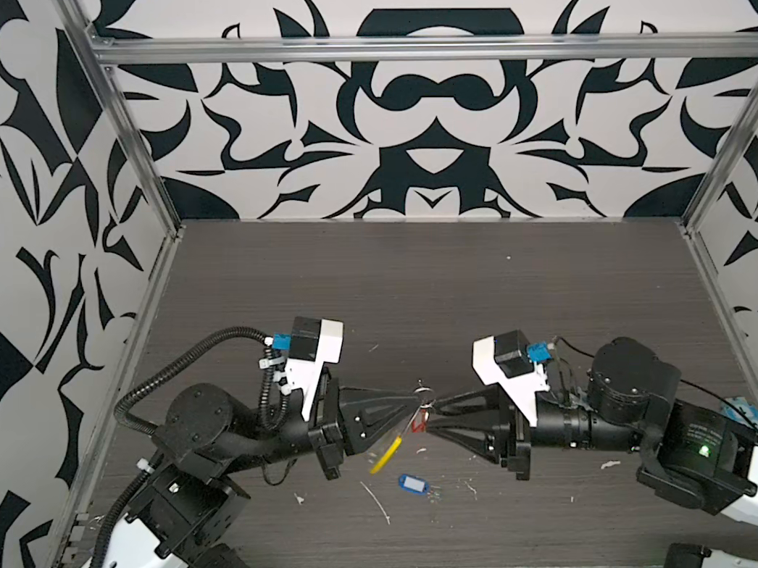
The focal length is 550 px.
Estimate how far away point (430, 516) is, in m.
0.84
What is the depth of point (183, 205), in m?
1.25
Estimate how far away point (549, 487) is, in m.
0.87
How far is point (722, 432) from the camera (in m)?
0.48
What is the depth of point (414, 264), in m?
1.20
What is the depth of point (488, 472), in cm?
88.2
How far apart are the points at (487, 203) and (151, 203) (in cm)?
73.2
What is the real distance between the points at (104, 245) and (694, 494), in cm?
100.7
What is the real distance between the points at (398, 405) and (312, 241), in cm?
73.4
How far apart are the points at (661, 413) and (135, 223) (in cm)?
103.8
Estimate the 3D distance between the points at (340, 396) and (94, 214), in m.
0.73
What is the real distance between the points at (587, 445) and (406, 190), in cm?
79.2
